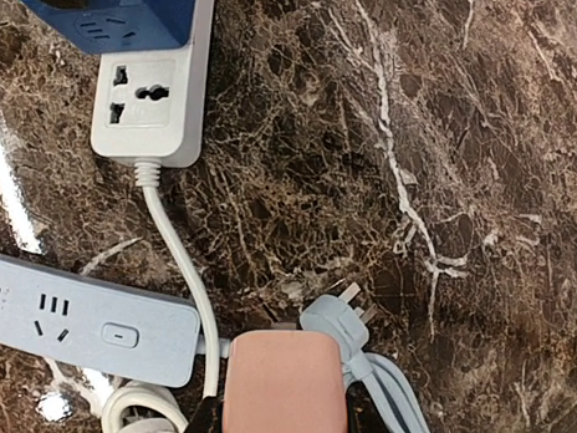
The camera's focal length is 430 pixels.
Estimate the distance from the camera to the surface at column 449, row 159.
258 millimeters
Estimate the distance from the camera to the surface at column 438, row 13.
260 millimeters
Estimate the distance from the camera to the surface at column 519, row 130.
271 millimeters
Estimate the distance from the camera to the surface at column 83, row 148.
215 millimeters
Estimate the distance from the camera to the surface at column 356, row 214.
245 millimeters
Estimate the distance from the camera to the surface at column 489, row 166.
265 millimeters
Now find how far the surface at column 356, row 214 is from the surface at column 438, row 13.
154 millimeters
